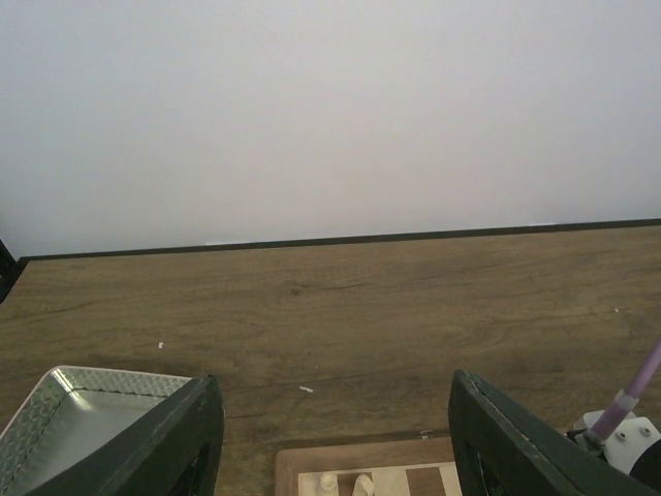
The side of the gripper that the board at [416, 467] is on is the right.
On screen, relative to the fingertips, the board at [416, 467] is lower.
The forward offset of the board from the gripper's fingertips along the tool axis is 6.8 inches.
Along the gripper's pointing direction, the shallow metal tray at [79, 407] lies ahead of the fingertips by 9.4 inches.
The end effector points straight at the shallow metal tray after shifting 10.6 inches left and 10.0 inches down.
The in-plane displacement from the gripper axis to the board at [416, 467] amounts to 2.9 inches right and 10.0 inches down.
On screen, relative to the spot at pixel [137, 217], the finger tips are lower.
